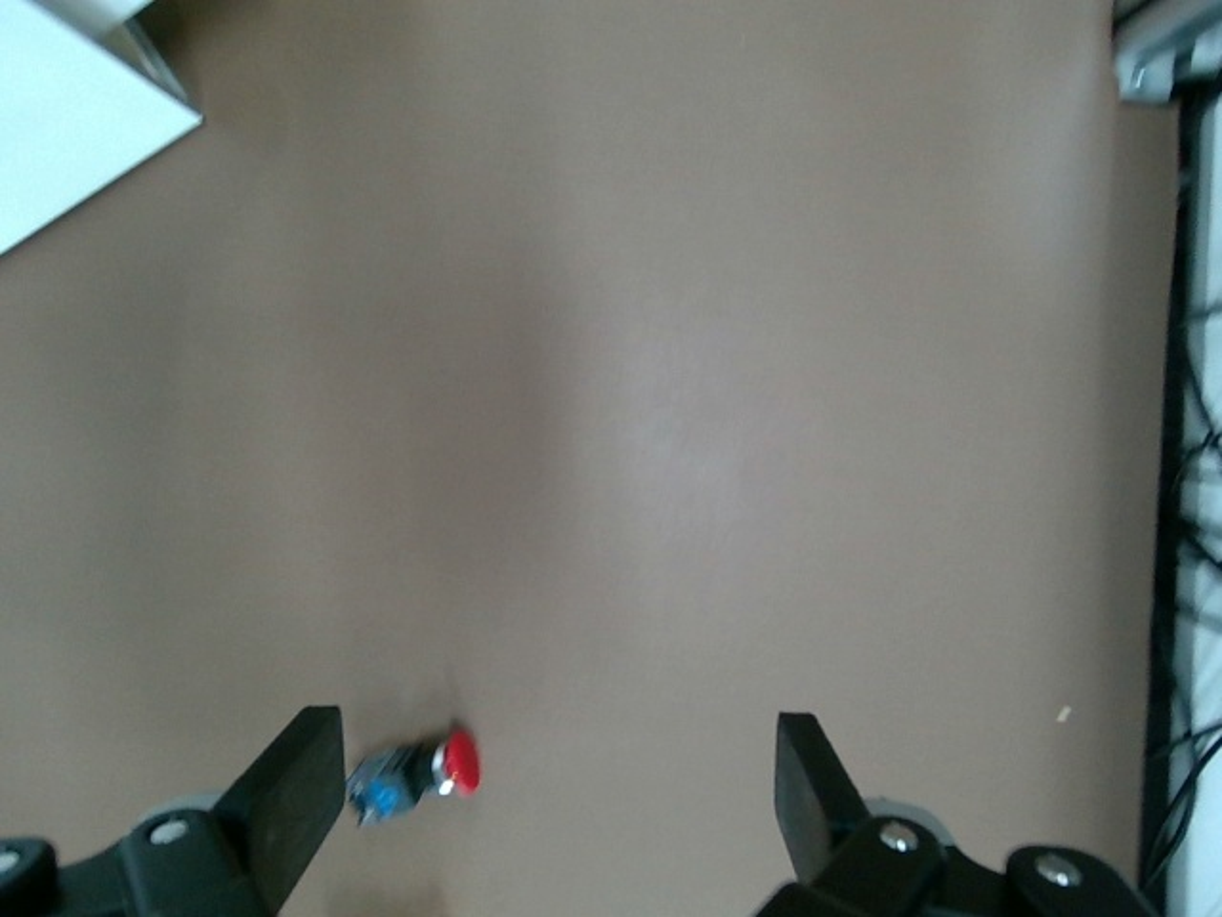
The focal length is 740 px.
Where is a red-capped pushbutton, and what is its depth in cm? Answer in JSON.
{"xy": [430, 770], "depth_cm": 45.8}
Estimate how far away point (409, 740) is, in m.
0.490
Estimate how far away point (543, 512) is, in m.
0.475
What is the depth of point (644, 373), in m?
0.467
